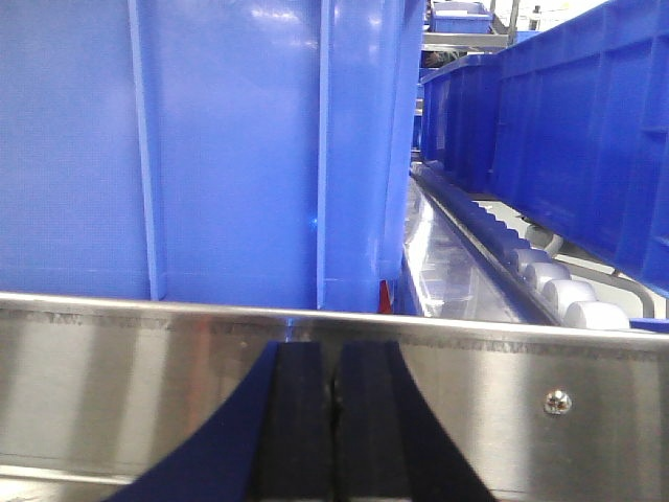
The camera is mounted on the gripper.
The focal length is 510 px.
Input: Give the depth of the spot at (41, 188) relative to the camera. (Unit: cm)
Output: 22.5
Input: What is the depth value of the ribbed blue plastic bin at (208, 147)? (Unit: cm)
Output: 21.4
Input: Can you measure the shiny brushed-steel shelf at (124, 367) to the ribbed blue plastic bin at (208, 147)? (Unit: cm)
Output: 9.2
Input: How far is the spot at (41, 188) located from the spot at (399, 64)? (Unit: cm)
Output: 16.1
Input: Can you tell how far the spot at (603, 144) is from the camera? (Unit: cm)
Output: 34.4
